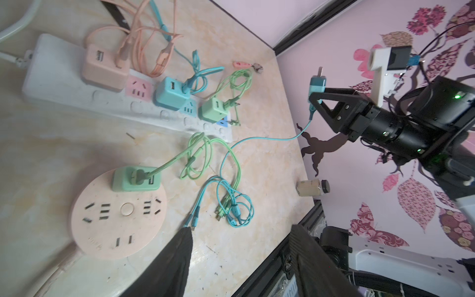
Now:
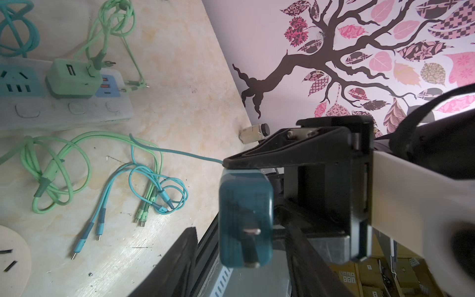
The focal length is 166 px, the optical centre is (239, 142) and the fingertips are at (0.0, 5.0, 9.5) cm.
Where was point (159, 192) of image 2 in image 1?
[233, 205]
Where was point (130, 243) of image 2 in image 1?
[205, 241]
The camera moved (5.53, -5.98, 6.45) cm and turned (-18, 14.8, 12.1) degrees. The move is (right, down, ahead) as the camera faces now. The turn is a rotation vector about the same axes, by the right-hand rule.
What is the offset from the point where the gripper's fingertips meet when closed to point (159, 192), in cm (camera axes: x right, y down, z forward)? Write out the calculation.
Match in image 1: (233, 205)
Lens distortion: small
With the camera's turn undone = (233, 205) rotated by (18, -14.8, -12.1) degrees = (198, 156)
Disparity in x = 198 - 159 = 39 px
Pixels from centre = 198 - 239 = -41 px
Depth = (focal length · move right - pixels from centre · move ahead) / disparity = (166 · 5.53 - (-41) · 6.45) / 39 = (917.98 - (-264.45)) / 39 = 1182.43 / 39 = 30.3 cm
Right of the camera ≈ -14.6 cm
Down from the camera ≈ 8.5 cm
From the fingertips = (right, down, depth) - fingertips = (-14.6, 8.5, 30.3) - (0.0, 5.0, 9.5) = (-14.6, 3.5, 20.8) cm
Would closing now pinch that exact spot? no
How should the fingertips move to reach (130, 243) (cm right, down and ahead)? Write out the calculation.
Match in image 1: (205, 241)
Lens distortion: small
With the camera's turn undone = (205, 241) rotated by (18, -14.8, -12.1) degrees = (180, 193)
Disparity in x = 180 - 130 = 50 px
Pixels from centre = 180 - 239 = -59 px
Depth = (focal length · move right - pixels from centre · move ahead) / disparity = (166 · 5.53 - (-59) · 6.45) / 50 = (917.98 - (-380.55)) / 50 = 1298.53 / 50 = 26.0 cm
Right of the camera ≈ -17.1 cm
Down from the camera ≈ 14.8 cm
From the fingertips = (right, down, depth) - fingertips = (-17.1, 14.8, 26.0) - (0.0, 5.0, 9.5) = (-17.1, 9.8, 16.5) cm
Would closing now pinch that exact spot? no
